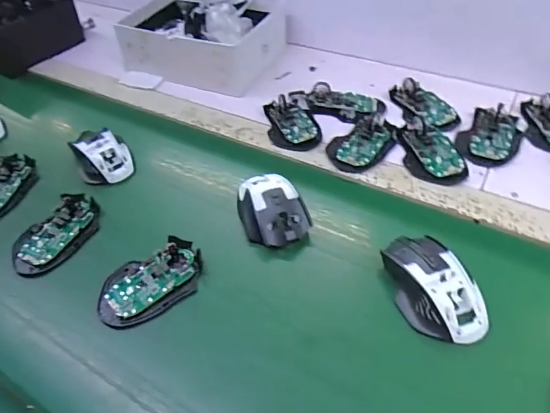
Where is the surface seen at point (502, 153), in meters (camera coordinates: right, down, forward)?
(0.287, -0.068, 0.588)

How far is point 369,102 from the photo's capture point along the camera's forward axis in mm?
672

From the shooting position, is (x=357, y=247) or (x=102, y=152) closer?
(x=357, y=247)

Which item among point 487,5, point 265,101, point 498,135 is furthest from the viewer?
point 487,5

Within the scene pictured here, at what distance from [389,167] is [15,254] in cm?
46.5

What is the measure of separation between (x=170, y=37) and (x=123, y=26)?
0.090m

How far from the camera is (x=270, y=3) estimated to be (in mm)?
773

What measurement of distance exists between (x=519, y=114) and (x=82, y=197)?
1.985ft

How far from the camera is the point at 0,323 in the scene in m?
0.424

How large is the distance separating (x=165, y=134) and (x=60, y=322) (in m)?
0.307

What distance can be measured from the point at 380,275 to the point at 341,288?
0.043 metres

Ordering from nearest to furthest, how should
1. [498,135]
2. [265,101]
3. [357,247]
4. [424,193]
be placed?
[357,247], [424,193], [498,135], [265,101]

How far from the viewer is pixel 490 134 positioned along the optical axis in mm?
612

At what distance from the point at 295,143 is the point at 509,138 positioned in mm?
279

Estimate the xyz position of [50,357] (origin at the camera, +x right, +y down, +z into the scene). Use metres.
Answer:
(-0.214, 0.143, 0.407)

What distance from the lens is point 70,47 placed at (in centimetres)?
85.6

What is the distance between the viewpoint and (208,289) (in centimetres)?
45.8

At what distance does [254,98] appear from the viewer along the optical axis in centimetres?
69.7

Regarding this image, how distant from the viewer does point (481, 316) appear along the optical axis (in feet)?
1.384

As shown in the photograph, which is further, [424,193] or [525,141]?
[525,141]

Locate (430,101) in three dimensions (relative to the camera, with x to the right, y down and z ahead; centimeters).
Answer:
(22.8, -15.7, 67.6)

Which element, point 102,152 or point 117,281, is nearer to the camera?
point 117,281

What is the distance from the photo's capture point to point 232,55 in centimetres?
71.9
